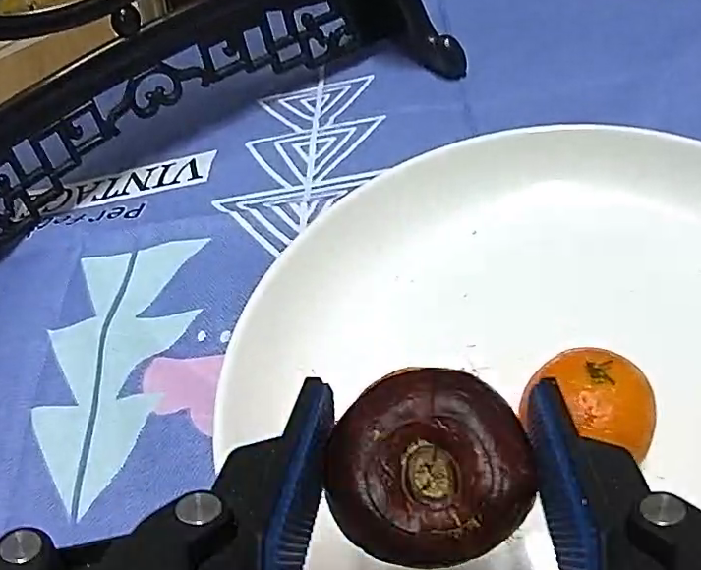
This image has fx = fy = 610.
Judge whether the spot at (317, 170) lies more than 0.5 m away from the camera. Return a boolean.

False

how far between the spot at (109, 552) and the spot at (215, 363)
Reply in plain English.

The actual distance between the spot at (109, 552) and the spot at (215, 363) is close to 0.189 m.

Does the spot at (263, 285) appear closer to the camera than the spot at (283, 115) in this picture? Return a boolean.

True

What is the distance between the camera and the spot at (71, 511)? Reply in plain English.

The spot at (71, 511) is at a depth of 0.229 m.

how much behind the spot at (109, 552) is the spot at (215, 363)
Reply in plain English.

Along the optical axis, the spot at (215, 363) lies beyond the spot at (109, 552) by 0.187 m.

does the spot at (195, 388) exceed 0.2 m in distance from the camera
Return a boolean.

True

